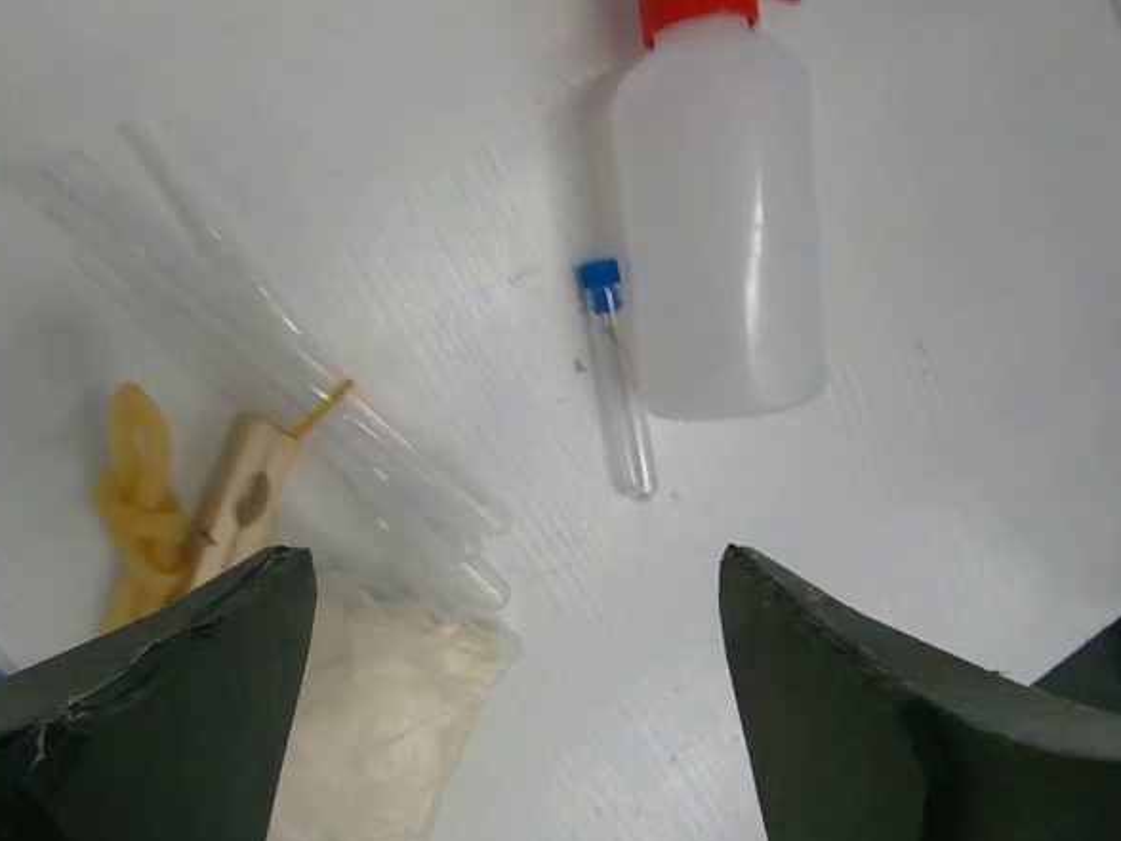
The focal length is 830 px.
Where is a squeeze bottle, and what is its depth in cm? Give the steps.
Position in the image: (715, 102)
Opposite edges: (622, 212), (816, 200)
Apparent size = √((816 − 622)² + (212 − 200)²) = 194 px
Actual size ≈ 5.7 cm
Depth = focal length × actual size / apparent size = 830 × 5.7 / 194 = 24.4 cm
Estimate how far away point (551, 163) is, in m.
0.268
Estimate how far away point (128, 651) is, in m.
0.094
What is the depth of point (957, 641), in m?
0.352
